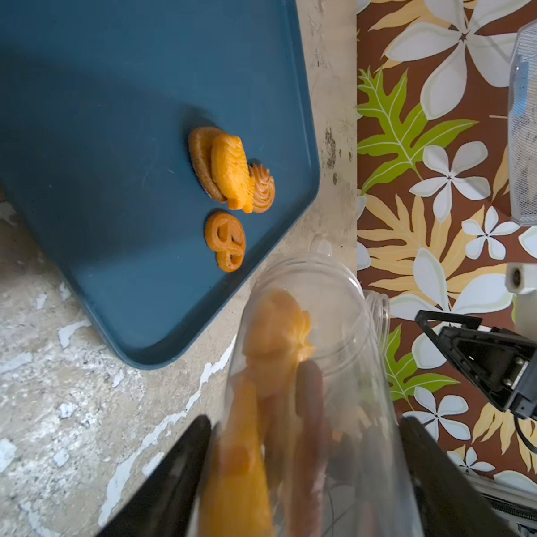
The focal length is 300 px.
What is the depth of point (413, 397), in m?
0.725
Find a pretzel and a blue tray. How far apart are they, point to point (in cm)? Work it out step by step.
Pretzel: pixel (223, 230), depth ≈ 23.4 cm
Blue tray: pixel (76, 86), depth ≈ 14.2 cm
Gap across the image ≈ 6.9 cm
Depth gap = 23.4 − 14.2 = 9.2 cm
Total distance = √(gap across the image² + depth gap²) = √(6.9² + 9.2²) = 11.5 cm
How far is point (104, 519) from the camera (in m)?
0.171
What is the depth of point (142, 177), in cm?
17.5
